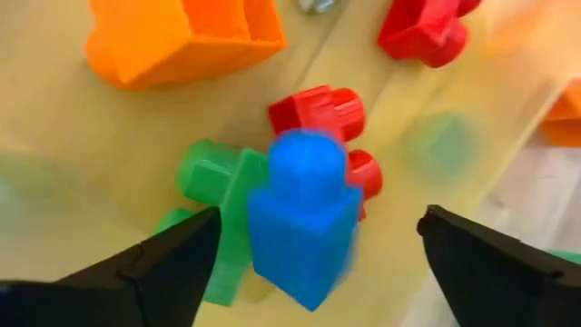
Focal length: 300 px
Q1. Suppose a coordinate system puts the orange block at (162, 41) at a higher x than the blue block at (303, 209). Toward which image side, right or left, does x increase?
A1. Left

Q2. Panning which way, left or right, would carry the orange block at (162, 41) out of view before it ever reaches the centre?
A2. Right

